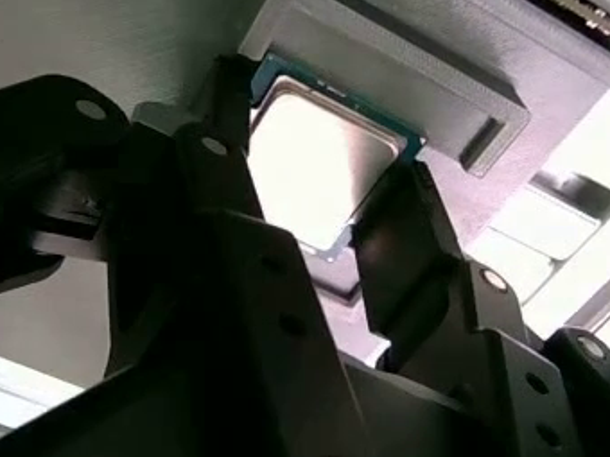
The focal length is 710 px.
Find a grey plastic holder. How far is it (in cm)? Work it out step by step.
Pixel: (467, 112)
Edges: (262, 6), (514, 138)
Size in pixels = sqrt((514 - 262)**2 + (138 - 6)**2) = 284 px
Physical size ~ 5.7 cm
Distance = focal length * physical size / size in pixels = 710 * 5.7 / 284 = 14.2 cm
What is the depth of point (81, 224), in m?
0.110
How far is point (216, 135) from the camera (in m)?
0.120
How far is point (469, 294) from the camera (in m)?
0.113
